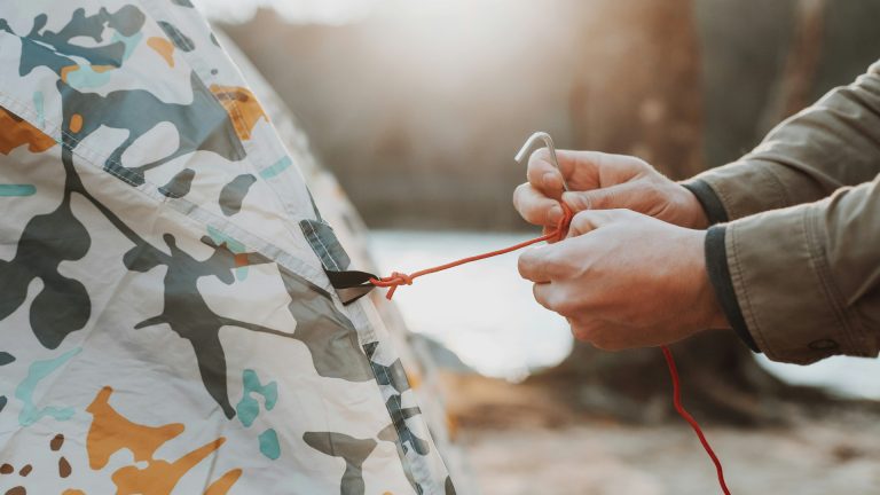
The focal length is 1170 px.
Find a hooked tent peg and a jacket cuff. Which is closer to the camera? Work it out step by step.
Hooked tent peg: at (547, 144), depth ≈ 89.8 cm
Jacket cuff: at (788, 287), depth ≈ 73.5 cm
Compare the depths: 73.5 < 89.8
Answer: jacket cuff
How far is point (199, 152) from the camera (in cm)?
80.8
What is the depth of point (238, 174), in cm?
81.3
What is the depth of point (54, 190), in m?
0.790
